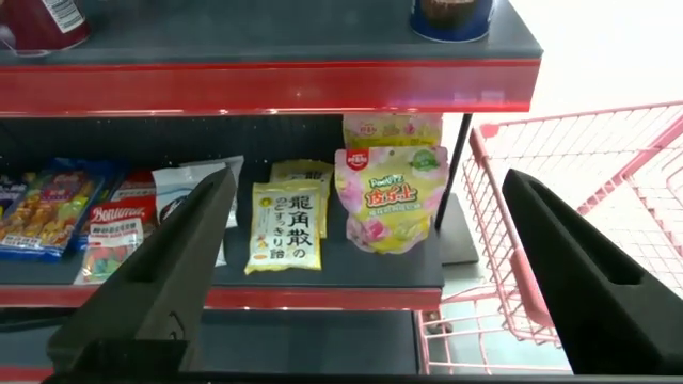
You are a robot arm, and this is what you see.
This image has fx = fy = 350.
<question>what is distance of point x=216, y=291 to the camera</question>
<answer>Around 60 cm.</answer>
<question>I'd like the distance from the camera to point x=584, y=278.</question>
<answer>That's 8 cm.</answer>
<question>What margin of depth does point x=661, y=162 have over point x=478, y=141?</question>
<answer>I'd say 11 cm.</answer>
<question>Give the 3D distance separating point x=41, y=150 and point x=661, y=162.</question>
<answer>123 cm or so.</answer>
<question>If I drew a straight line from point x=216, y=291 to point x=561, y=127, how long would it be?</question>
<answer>Close to 64 cm.</answer>
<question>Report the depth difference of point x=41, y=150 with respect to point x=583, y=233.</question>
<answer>It's 66 cm deeper.</answer>
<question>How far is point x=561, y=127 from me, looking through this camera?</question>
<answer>About 58 cm from the camera.</answer>
